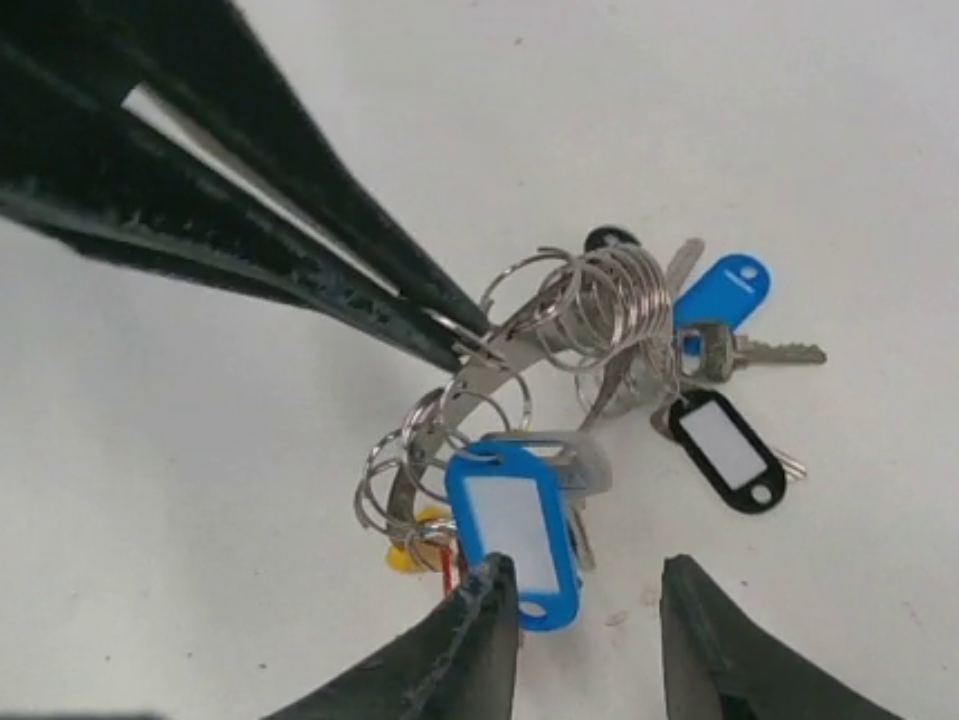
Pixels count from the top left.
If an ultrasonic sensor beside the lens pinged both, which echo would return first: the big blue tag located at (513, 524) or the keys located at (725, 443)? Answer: The big blue tag
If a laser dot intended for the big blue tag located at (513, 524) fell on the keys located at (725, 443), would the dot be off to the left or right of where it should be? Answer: Right
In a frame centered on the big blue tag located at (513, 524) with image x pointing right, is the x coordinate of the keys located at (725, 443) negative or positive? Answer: Positive
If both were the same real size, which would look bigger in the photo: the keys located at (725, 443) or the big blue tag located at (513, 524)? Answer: The big blue tag
